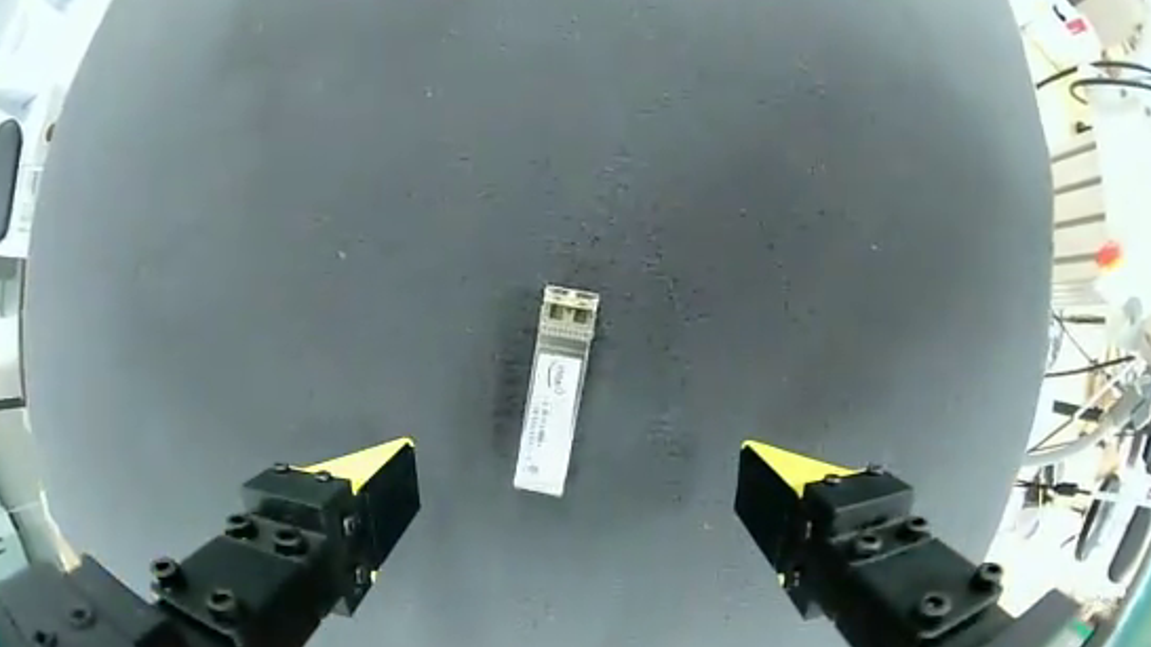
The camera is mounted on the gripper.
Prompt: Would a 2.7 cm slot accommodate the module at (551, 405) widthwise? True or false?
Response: true

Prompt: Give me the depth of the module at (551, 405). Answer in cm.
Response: 11.0 cm

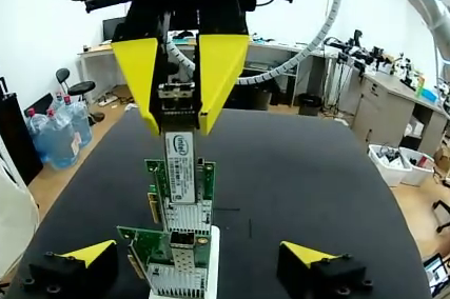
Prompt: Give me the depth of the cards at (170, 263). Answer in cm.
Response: 16.4 cm

